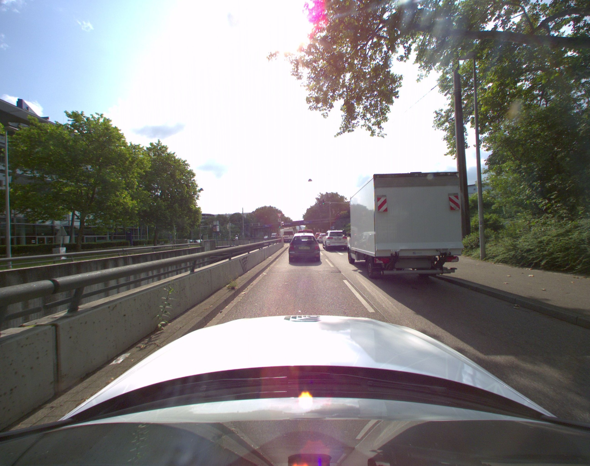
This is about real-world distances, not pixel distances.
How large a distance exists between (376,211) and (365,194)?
0.80 metres

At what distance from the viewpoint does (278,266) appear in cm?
1054

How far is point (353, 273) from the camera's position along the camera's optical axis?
8386mm

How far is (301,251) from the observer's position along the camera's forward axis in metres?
12.3

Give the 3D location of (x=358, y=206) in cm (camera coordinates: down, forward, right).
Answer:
(-90, 787, 211)

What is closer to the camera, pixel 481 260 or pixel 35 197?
pixel 481 260

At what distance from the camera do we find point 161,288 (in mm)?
15345

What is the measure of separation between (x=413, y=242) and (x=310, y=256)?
6.54 metres

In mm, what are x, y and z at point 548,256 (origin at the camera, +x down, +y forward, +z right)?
(751, 6672, 7520)

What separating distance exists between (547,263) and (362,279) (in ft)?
18.6

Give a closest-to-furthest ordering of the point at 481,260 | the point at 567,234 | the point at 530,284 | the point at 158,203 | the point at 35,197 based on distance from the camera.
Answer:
the point at 530,284 → the point at 567,234 → the point at 481,260 → the point at 35,197 → the point at 158,203

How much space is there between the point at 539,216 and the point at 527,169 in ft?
9.28

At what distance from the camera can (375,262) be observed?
719 centimetres

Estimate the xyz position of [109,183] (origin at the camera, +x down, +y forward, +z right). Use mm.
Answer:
(-4929, 22932, -19688)

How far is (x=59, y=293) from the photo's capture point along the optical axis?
900 centimetres

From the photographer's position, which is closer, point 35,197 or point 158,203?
point 35,197

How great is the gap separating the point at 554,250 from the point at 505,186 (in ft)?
15.6

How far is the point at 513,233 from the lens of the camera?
821cm

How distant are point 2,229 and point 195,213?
1267 inches

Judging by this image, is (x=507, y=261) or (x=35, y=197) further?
(x=35, y=197)

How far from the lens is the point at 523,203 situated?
27.0 ft

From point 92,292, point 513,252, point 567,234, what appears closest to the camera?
point 567,234

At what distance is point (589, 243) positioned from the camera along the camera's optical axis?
5.97 m
